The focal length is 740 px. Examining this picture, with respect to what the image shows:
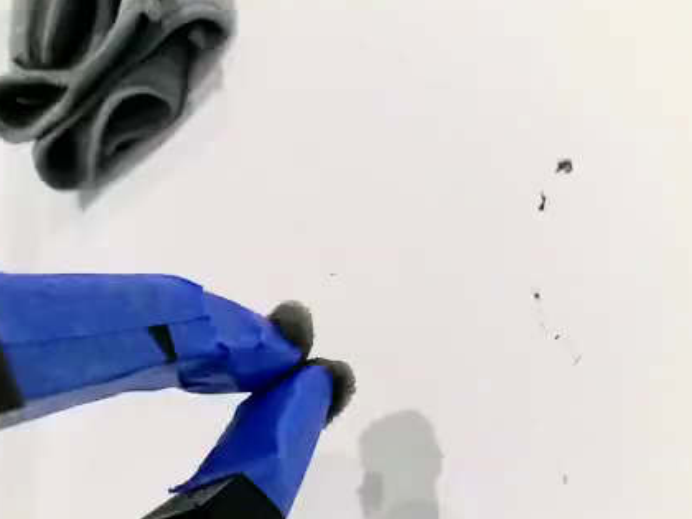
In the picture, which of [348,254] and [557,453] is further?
[348,254]

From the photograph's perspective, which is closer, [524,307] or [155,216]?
[524,307]

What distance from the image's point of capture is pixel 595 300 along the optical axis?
0.448ft

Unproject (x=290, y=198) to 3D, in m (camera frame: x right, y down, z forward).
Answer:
(-0.016, -0.018, 0.218)

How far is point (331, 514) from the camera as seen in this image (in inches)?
6.36

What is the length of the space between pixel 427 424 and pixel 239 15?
0.19 m

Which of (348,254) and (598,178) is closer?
(598,178)

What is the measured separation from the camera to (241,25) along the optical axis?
0.927ft

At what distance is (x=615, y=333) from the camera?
13.1cm

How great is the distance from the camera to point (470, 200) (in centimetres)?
16.9

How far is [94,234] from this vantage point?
29.4 centimetres

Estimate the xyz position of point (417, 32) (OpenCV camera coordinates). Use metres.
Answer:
(0.020, -0.062, 0.207)

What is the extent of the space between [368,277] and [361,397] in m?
0.03

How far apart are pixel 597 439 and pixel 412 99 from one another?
10.5cm

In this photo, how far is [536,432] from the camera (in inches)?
5.29

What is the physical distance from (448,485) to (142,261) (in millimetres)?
156

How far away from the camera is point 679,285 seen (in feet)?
0.41

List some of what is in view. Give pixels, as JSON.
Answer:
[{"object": "towel", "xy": [111, 38]}]
